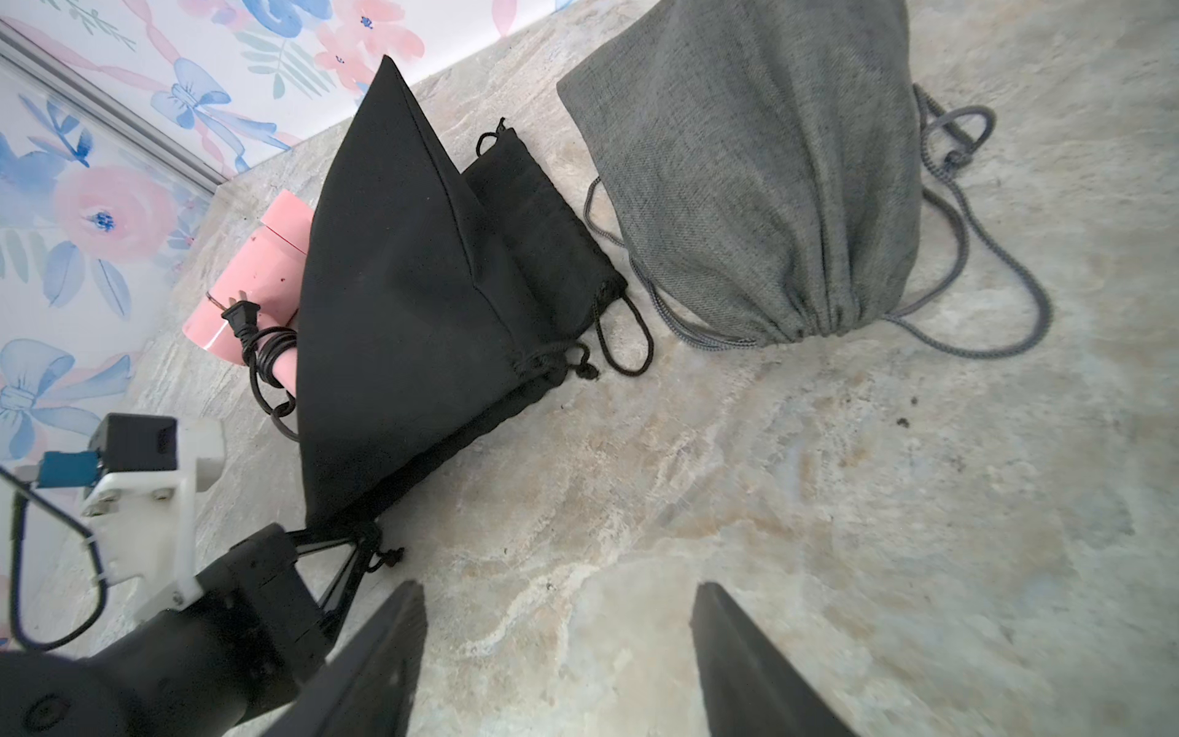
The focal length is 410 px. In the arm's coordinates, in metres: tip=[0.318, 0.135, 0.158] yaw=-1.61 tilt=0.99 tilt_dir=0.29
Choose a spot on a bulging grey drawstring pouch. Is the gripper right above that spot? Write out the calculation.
Bulging grey drawstring pouch: at (755, 118)
Spot straight below the gripper: (689, 593)
Error right in the picture ≈ 0.074 m
Error up in the picture ≈ 0.212 m
Picture right, in the arm's axes = (cos(yaw), sin(yaw)) = (cos(-1.61), sin(-1.61)) = (-0.039, -0.999)
Picture up, in the arm's axes = (-sin(yaw), cos(yaw)) = (0.999, -0.039)
Move = error right * picture right + error up * picture up = 0.074 * (-0.039, -0.999) + 0.212 * (0.999, -0.039) = (0.209, -0.082) m
Goal = tip + move = (0.318, 0.135) + (0.209, -0.082) = (0.527, 0.053) m
Length of the move = sqrt(0.209^2 + (-0.082)^2) = 0.225 m
Lined up (within 0.02 m)? 0.225 >= 0.02, so no
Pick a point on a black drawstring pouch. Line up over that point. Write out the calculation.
Black drawstring pouch: at (456, 290)
Spot straight below the gripper: (689, 593)
Error right in the picture ≈ -0.116 m
Error up in the picture ≈ 0.165 m
Picture right, in the arm's axes = (cos(yaw), sin(yaw)) = (cos(-1.61), sin(-1.61)) = (-0.039, -0.999)
Picture up, in the arm's axes = (-sin(yaw), cos(yaw)) = (0.999, -0.039)
Move = error right * picture right + error up * picture up = -0.116 * (-0.039, -0.999) + 0.165 * (0.999, -0.039) = (0.169, 0.109) m
Goal = tip + move = (0.318, 0.135) + (0.169, 0.109) = (0.487, 0.244) m
Length of the move = sqrt(0.169^2 + 0.109^2) = 0.201 m
Lined up to begin with (within 0.02 m)? 0.201 >= 0.02, so no
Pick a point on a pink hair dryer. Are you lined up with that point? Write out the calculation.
Pink hair dryer: at (264, 272)
Spot straight below the gripper: (689, 593)
Error right in the picture ≈ -0.347 m
Error up in the picture ≈ 0.247 m
Picture right, in the arm's axes = (cos(yaw), sin(yaw)) = (cos(-1.61), sin(-1.61)) = (-0.039, -0.999)
Picture up, in the arm's axes = (-sin(yaw), cos(yaw)) = (0.999, -0.039)
Move = error right * picture right + error up * picture up = -0.347 * (-0.039, -0.999) + 0.247 * (0.999, -0.039) = (0.260, 0.337) m
Goal = tip + move = (0.318, 0.135) + (0.260, 0.337) = (0.578, 0.472) m
Length of the move = sqrt(0.260^2 + 0.337^2) = 0.426 m
Lined up (within 0.02 m)? 0.426 >= 0.02, so no
